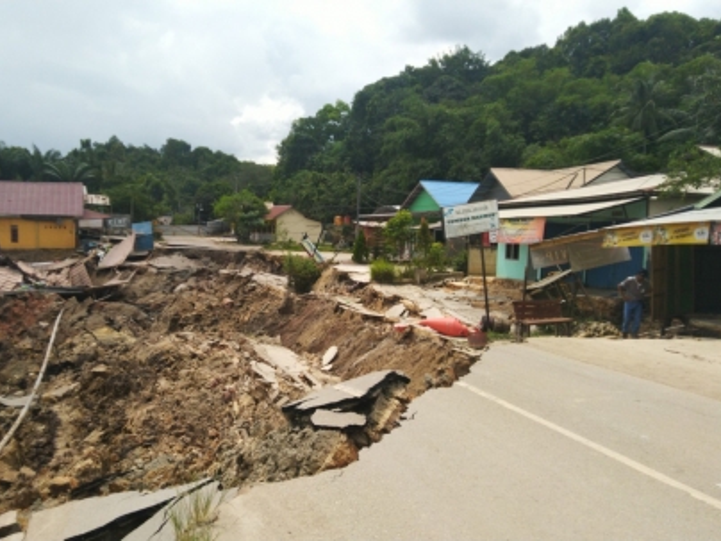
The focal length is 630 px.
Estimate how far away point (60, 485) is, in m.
7.520
